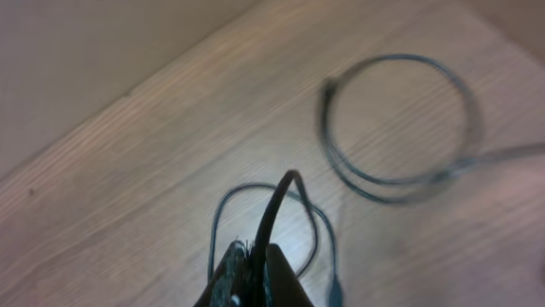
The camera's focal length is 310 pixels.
> What's the range from the camera to the point at 333,25?
[A] 415 mm
[B] 880 mm
[C] 196 mm
[A] 415 mm
> How far back from the lens is the point at 218,163?
[A] 218 mm
[B] 695 mm
[C] 389 mm
[D] 1242 mm
[C] 389 mm
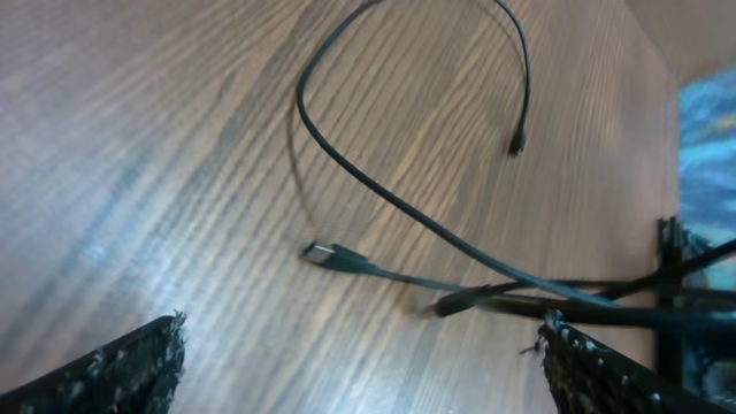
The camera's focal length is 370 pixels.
> What's the range from the camera to the point at 350,267?
[A] 139 mm
[B] 226 mm
[C] 367 mm
[B] 226 mm
> How far back from the lens is the point at 653,369?
[A] 1195 mm
[B] 827 mm
[C] 396 mm
[D] 572 mm
[C] 396 mm
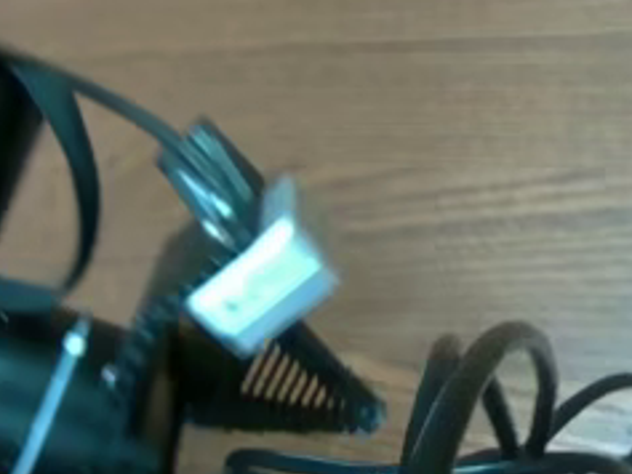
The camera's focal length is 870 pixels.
> What's the range from the camera to the point at 380,435?
[A] 1295 mm
[B] 646 mm
[C] 457 mm
[D] 915 mm
[C] 457 mm
> How far back from the lens is the point at 129,267?
[A] 575 mm
[B] 270 mm
[A] 575 mm
